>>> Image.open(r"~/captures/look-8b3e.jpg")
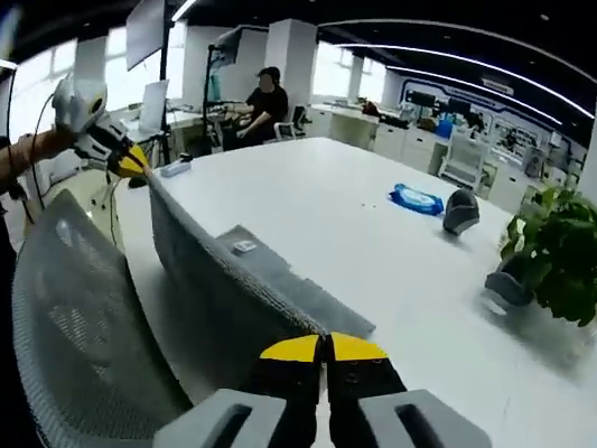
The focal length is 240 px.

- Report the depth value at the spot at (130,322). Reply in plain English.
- Maybe 27.4 cm.
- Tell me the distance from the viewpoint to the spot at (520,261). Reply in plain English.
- Maybe 34.7 cm.
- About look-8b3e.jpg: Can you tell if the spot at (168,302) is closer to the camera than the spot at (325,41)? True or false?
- true
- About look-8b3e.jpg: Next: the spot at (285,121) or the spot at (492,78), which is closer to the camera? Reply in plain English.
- The spot at (285,121) is in front.
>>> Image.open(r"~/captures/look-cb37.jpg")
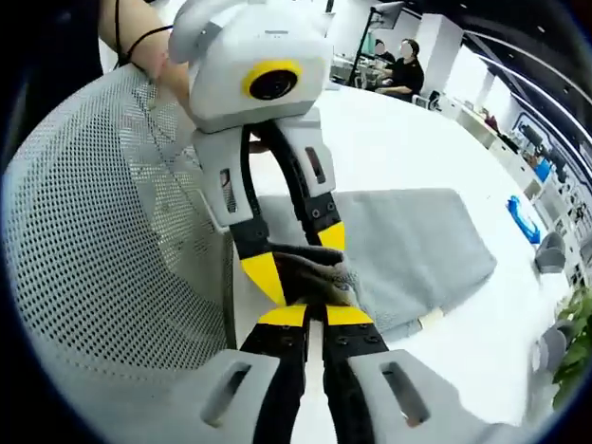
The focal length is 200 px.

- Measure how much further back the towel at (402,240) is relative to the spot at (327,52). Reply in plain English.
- The gap is 16.6 cm.
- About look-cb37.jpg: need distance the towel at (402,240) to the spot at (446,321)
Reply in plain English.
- Estimated: 12.1 cm.
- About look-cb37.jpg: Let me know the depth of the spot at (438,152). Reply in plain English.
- 43.5 cm, roughly.
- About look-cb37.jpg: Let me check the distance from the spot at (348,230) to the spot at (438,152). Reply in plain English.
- Somewhere around 44.3 cm.
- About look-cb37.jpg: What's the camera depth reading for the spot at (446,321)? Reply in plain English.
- Roughly 16.4 cm from the viewpoint.
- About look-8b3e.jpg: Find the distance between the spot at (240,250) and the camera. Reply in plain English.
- About 45.0 cm from the camera.
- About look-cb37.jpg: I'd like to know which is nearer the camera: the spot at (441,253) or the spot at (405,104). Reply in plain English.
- The spot at (441,253) is nearer.
